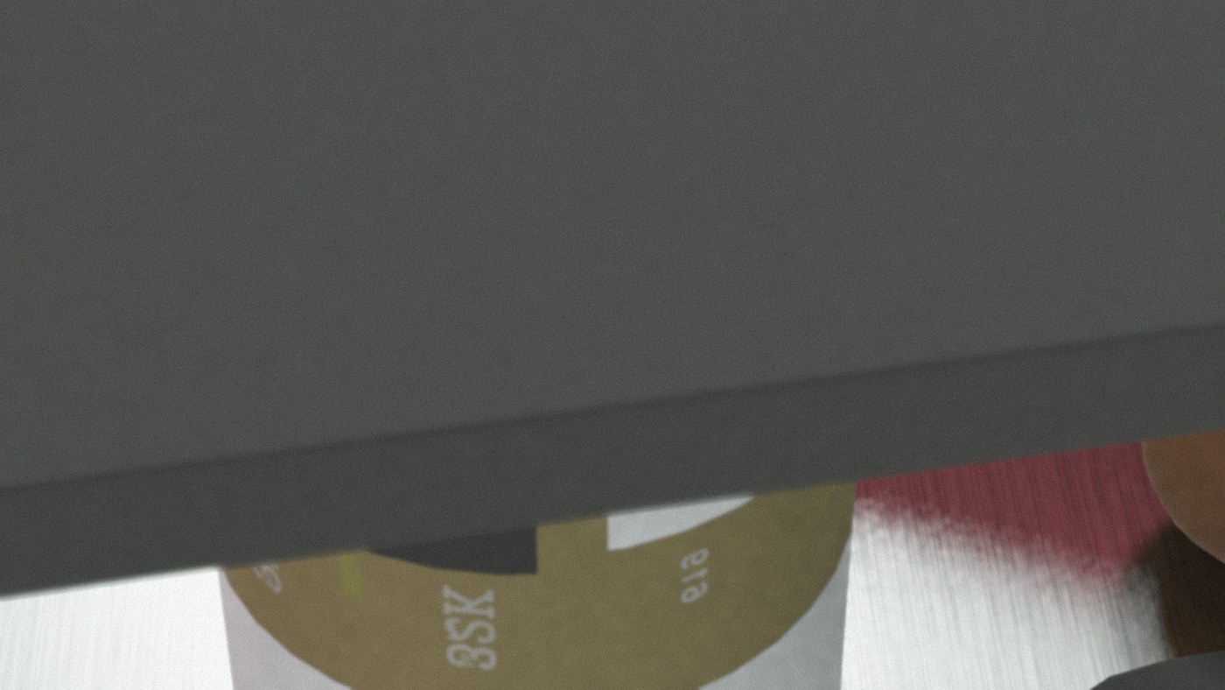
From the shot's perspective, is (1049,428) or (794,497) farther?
(794,497)

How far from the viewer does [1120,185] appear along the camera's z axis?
0.197 meters

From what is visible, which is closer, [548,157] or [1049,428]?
[548,157]

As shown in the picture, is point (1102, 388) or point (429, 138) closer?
point (429, 138)

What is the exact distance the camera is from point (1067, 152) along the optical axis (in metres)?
0.194

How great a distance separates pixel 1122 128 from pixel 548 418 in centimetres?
4.3

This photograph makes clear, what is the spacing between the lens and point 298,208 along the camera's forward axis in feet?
0.607

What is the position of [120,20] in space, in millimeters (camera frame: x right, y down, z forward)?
(-29, -19, 173)

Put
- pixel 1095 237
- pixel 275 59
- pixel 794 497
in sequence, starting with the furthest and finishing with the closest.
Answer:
pixel 794 497 → pixel 1095 237 → pixel 275 59

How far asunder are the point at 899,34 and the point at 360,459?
1.84 inches

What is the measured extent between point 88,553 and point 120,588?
19.5 centimetres

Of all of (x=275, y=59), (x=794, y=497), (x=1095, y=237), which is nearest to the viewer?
(x=275, y=59)

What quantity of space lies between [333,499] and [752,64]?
0.142 feet

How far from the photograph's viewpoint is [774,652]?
33.2cm

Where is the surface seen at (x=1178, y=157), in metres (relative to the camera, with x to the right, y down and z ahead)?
(0.037, -0.012, 0.196)

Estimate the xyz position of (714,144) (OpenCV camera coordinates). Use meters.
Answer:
(0.006, -0.013, 0.188)

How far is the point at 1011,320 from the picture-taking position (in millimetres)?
203

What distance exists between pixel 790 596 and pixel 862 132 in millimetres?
145

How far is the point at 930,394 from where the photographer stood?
0.679ft

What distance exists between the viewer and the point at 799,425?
20.7cm

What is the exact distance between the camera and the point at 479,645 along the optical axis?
0.315 m

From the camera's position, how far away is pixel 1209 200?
0.654ft
